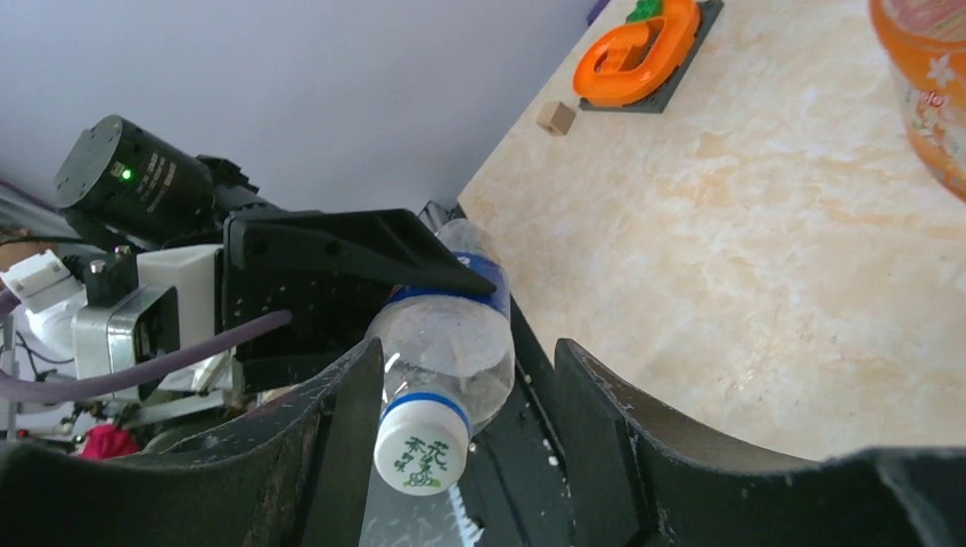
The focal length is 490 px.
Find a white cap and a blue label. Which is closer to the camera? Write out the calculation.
White cap: at (424, 427), depth ≈ 15.7 cm
Blue label: at (477, 262), depth ≈ 27.9 cm
Comparison: 15.7 < 27.9
Closer: white cap
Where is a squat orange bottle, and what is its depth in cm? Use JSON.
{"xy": [921, 25], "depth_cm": 19.4}
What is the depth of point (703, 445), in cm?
7.2
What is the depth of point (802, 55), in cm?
40.2
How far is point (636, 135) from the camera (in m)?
0.515
